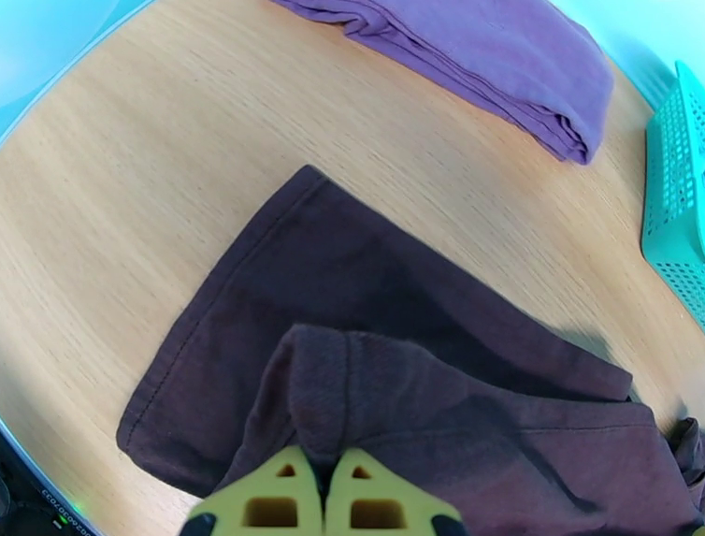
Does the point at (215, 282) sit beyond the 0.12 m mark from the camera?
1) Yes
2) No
1) Yes
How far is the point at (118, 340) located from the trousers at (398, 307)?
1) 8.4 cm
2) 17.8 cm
2) 17.8 cm
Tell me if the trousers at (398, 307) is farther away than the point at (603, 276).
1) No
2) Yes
1) No
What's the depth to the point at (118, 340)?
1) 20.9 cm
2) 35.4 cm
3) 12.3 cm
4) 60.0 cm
1) 20.9 cm
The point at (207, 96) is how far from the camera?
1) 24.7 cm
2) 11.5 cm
1) 24.7 cm
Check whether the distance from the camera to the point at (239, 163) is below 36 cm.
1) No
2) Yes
2) Yes
